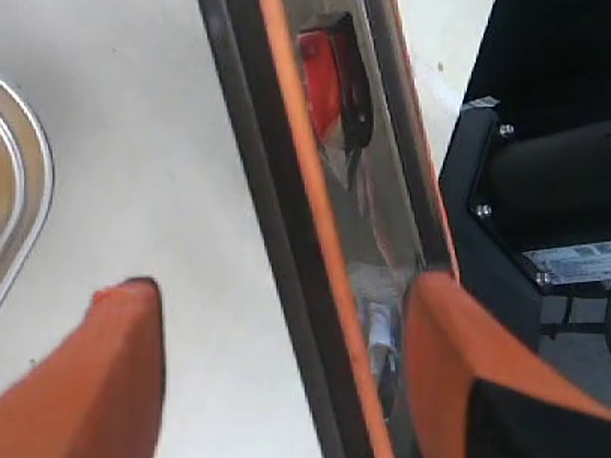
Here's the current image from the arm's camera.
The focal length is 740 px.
Work out how far left or right the white sticker near [574, 260] is from the claw. [centimetres]
Right 18.0 centimeters
Give me the range from the camera to the white sticker near [574, 260]. [centimetres]
Approx. 45.8 centimeters
